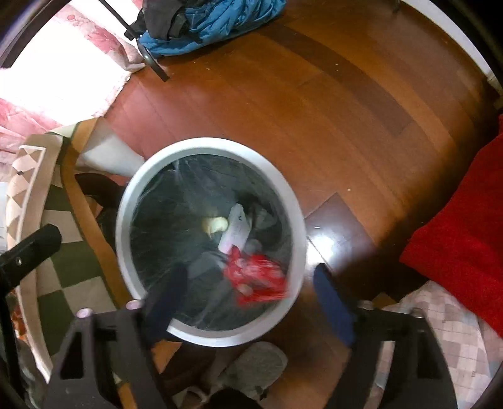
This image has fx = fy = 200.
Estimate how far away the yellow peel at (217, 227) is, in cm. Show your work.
Physical size ≈ 5.4 cm
Edges: (202, 228), (228, 227)
Size in pixels = √((228 - 202)² + (228 - 227)²) = 26 px
Depth = focal length × physical size / size in pixels = 200 × 5.4 / 26 = 41.5 cm
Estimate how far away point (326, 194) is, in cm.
42.3
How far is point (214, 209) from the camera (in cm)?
38.3
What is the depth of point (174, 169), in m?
0.239
